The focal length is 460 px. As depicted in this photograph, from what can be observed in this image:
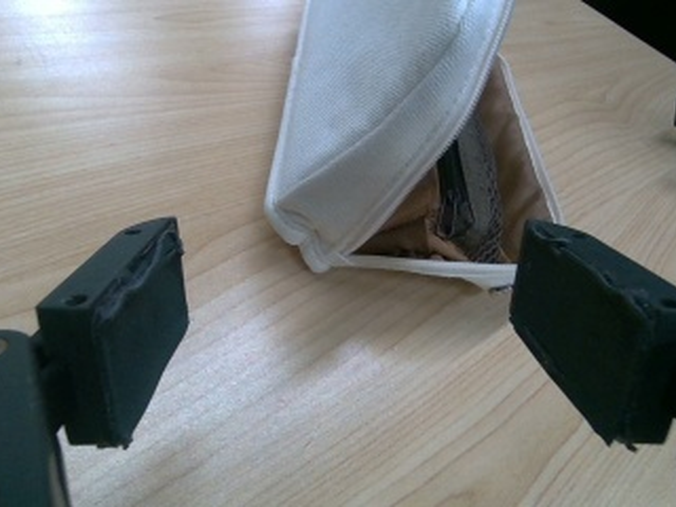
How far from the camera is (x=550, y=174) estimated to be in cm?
28.4

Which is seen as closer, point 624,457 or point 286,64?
point 624,457

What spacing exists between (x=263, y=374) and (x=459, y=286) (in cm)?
9.8

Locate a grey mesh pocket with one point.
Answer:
(470,201)

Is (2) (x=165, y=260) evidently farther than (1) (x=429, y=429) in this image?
No

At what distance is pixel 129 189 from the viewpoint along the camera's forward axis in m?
0.187

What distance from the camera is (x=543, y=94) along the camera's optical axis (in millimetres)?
350

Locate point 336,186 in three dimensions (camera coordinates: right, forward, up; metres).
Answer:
(0.000, 0.151, 0.022)

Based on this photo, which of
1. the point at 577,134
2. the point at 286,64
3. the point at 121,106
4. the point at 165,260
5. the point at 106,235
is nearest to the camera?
the point at 165,260

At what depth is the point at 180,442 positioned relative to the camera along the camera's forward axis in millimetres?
138

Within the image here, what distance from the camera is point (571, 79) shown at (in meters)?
0.380

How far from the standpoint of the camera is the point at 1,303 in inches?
5.72

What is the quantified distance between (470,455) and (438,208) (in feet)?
0.292

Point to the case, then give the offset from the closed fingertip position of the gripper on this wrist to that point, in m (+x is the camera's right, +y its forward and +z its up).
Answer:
(391, 117), offset (0.010, 0.023, 0.042)

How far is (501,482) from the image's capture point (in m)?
0.159

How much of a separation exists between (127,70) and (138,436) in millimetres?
184

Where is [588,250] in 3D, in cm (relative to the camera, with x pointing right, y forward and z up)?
(4.8, 8.9, 0.1)

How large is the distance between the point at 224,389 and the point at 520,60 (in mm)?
354

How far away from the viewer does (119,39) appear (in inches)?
9.69
